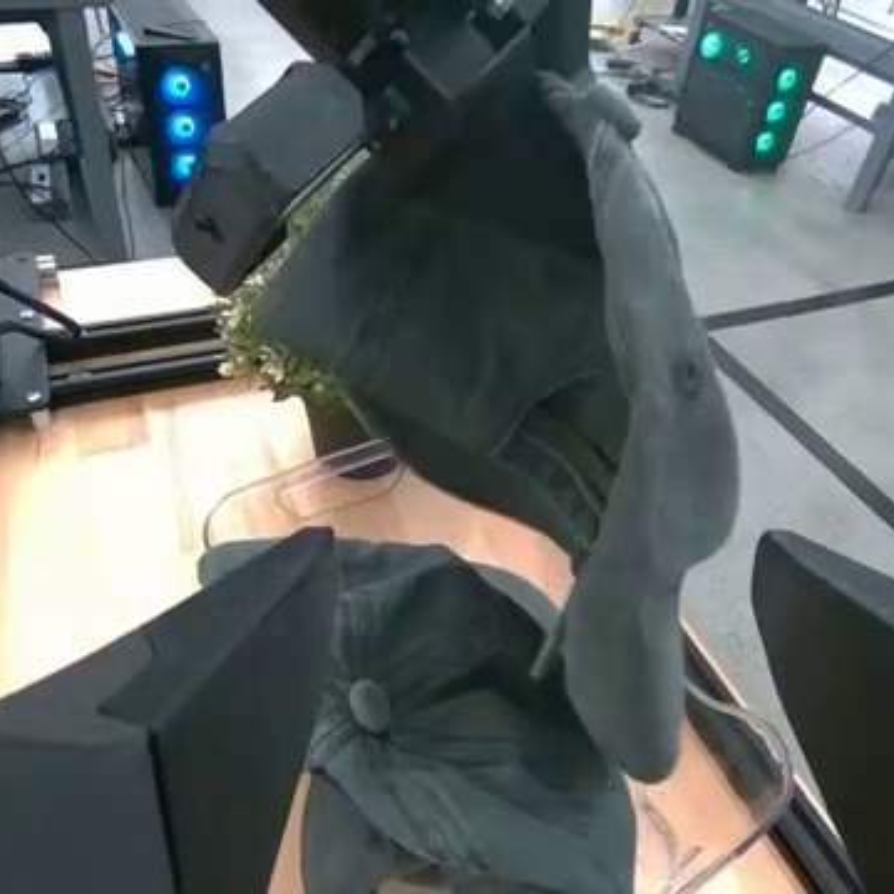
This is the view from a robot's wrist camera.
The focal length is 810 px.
> In image coordinates where y increases downward, which object has the bigger y value: the button at (366,696) or the hat at (478,286)?
The button
> A caption banner slides in from one edge of the photo. From which edge, top or bottom, must it come to cover the hat at (478,286) before the button at (366,696)?
Top
